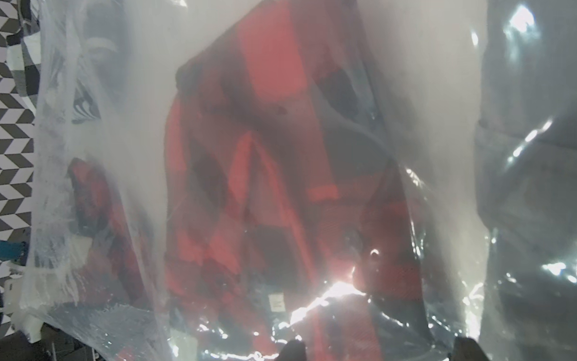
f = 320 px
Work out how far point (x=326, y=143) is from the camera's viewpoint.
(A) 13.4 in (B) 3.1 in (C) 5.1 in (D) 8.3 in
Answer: C
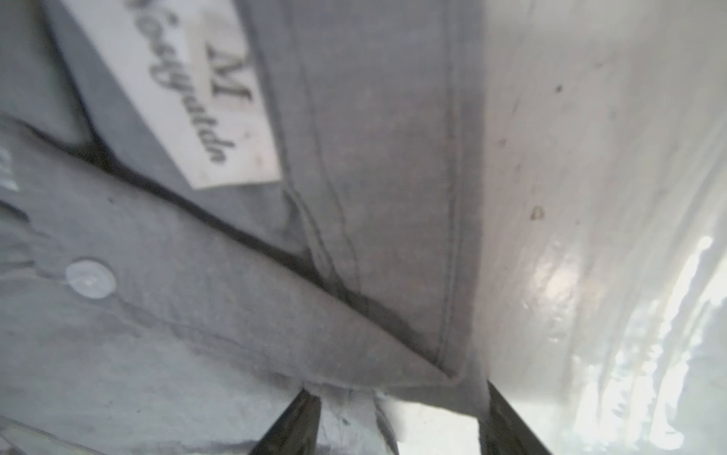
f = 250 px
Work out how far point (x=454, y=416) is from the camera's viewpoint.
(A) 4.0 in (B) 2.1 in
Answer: A
